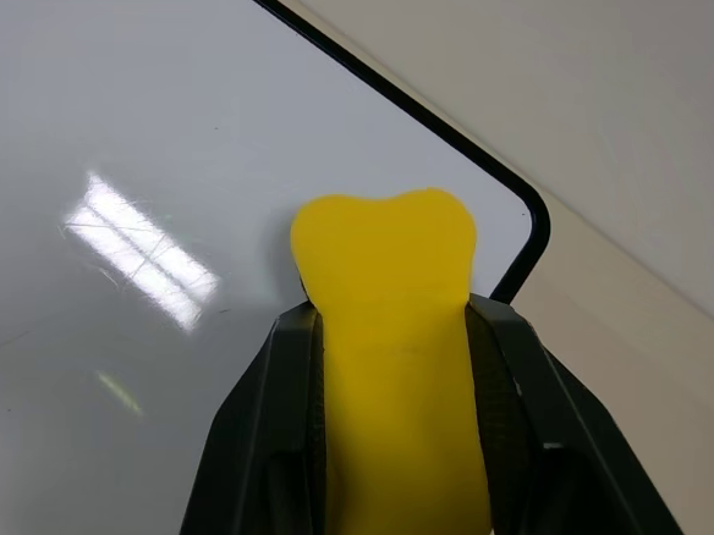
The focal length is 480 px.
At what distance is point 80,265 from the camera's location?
10.2cm

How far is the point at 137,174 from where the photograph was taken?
0.352ft

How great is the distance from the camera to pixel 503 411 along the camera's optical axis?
0.073 meters

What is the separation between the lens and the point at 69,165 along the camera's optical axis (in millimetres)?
106

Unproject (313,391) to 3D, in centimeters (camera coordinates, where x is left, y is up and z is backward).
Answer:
(0.6, -1.9, -7.1)

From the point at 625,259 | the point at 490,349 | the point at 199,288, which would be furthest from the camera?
the point at 625,259

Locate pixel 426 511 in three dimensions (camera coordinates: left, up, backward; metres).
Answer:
(-0.011, -0.040, -0.079)

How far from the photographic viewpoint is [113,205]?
10.5 cm

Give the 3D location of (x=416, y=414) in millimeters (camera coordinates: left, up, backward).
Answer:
(-11, -26, -86)

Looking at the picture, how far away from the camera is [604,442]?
0.209 ft

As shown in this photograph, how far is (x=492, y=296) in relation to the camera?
0.375 ft

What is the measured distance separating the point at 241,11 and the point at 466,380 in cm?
10.2

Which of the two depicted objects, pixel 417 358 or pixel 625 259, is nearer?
pixel 417 358

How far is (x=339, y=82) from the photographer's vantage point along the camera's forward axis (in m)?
0.119

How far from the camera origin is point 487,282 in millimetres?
114

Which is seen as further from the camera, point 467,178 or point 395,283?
point 467,178

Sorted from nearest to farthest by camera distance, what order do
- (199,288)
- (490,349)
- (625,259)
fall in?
(490,349) → (199,288) → (625,259)

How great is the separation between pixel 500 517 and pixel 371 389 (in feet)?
0.095

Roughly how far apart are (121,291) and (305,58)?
0.071m

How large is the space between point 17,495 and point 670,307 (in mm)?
167

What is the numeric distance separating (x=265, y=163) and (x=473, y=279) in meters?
0.056

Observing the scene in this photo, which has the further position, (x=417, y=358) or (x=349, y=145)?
(x=349, y=145)

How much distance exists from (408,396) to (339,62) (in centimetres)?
8.4
